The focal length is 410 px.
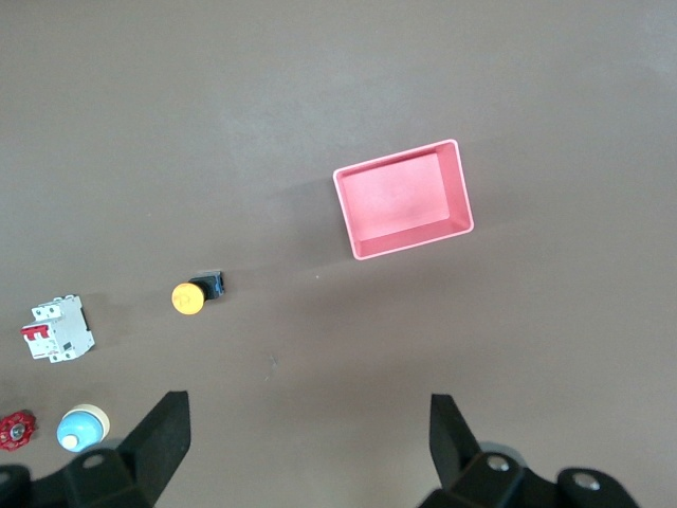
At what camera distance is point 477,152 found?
0.527m

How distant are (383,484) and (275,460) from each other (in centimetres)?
16.8

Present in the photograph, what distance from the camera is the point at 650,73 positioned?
1.667 feet

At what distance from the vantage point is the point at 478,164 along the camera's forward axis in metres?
0.529

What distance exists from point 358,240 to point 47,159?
1.366 feet

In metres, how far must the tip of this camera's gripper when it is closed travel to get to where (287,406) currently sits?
0.463

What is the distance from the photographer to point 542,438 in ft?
1.986

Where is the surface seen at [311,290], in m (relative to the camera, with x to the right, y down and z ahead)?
(-0.040, 0.047, 0.560)

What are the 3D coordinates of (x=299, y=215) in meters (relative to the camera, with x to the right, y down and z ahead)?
(-0.054, -0.053, 0.540)

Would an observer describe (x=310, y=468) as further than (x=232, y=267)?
Yes

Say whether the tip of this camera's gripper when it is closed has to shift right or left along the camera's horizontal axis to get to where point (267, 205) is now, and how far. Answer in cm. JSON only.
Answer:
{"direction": "left", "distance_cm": 8.6}

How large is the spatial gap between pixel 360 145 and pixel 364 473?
0.480 meters

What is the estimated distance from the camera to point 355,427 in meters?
0.600

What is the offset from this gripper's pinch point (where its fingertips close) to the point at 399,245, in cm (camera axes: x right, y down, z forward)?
(8.2, -7.3, 33.6)

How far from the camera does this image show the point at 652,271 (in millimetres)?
557

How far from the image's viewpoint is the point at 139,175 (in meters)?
0.529

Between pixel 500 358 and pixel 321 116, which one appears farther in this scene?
pixel 500 358

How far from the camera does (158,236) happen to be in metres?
0.544

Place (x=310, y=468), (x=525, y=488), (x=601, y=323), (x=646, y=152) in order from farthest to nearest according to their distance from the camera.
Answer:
(x=310, y=468) > (x=601, y=323) > (x=646, y=152) > (x=525, y=488)

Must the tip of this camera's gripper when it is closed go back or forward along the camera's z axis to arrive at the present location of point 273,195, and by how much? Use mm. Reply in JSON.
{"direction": "forward", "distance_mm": 371}

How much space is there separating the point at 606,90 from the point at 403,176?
276 millimetres

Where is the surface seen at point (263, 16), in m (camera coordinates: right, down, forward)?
(-0.094, -0.290, 0.492)

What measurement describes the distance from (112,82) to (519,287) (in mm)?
594

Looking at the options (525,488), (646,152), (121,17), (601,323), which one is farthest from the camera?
(601,323)

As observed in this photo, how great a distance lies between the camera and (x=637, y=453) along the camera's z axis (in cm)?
61.2

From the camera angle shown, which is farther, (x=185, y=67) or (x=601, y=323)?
(x=601, y=323)

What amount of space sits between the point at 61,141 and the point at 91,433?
39.9 cm
